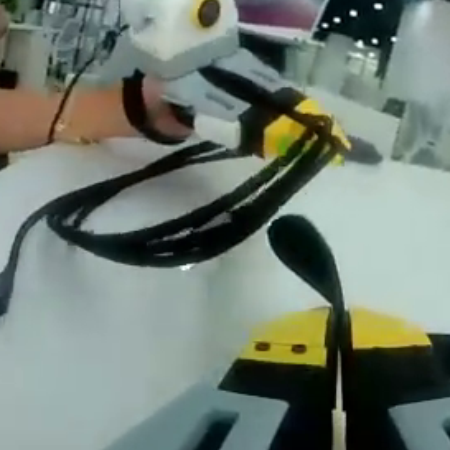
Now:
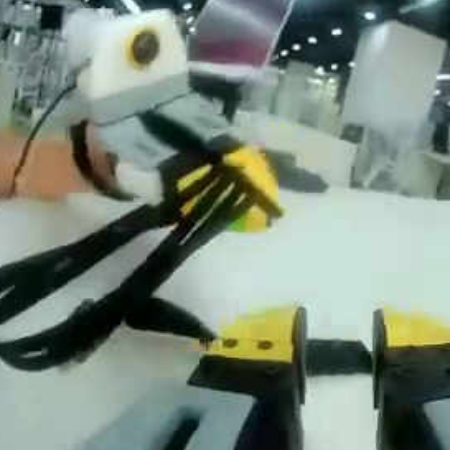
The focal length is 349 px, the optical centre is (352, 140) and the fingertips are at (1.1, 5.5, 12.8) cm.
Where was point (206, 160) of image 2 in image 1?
[280, 111]
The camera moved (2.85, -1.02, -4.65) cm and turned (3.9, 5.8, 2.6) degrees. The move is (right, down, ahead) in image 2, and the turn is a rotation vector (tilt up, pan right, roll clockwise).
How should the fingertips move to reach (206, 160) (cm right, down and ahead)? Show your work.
In image 1: (280, 111)
Lens distortion: too large to triangulate
Estimated depth ≈ 19.4 cm
Right of the camera ≈ -8.6 cm
Down from the camera ≈ 1.2 cm
From the fingertips = (right, down, depth) - fingertips = (-8.6, 1.2, 19.4) - (1.1, 5.5, 12.8) = (-9.7, -4.3, 6.6) cm
Would the fingertips close on that exact spot? no
